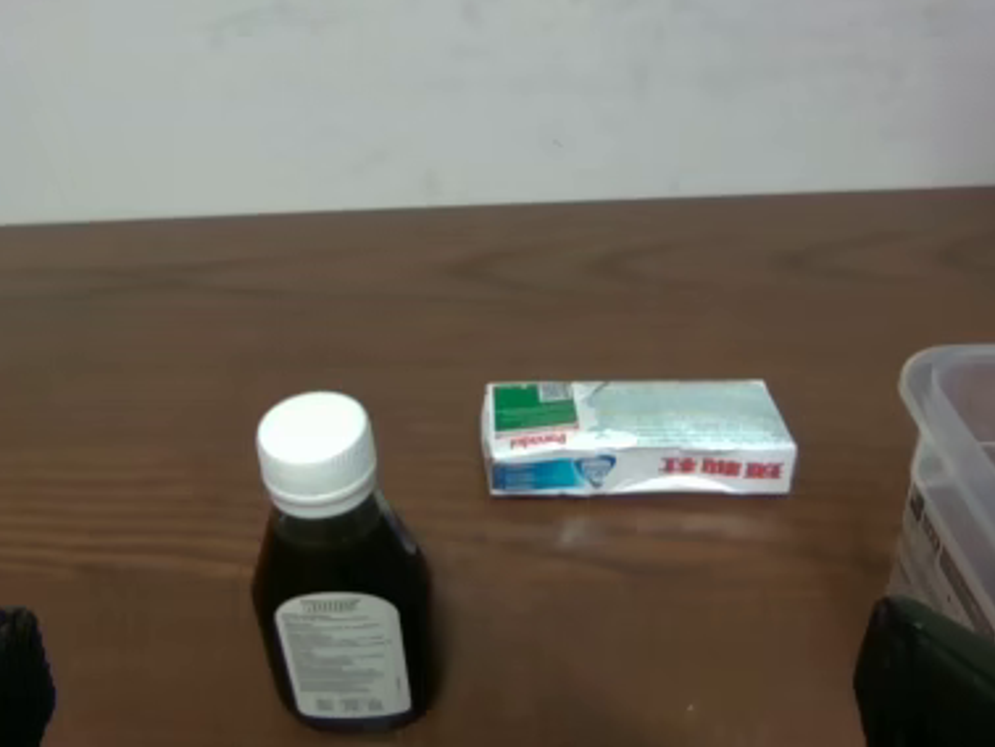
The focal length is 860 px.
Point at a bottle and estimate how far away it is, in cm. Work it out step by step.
Pixel: (340, 582)
Endpoints: (256, 567), (422, 556)
Apparent span = √((422 − 256)² + (567 − 556)²) = 166 px
True span ≈ 4.7 cm
Distance from the camera = focal length × true span / apparent span = 860 × 4.7 / 166 = 24.3 cm
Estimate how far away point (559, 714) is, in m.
0.268
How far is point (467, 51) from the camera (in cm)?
54.6
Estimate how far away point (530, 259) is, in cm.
53.1
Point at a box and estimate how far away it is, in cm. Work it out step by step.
Pixel: (580, 437)
Endpoints: (483, 437), (790, 437)
Apparent span = 790 − 483 = 307 px
True span ≈ 11.9 cm
Distance from the camera = focal length × true span / apparent span = 860 × 11.9 / 307 = 33.3 cm
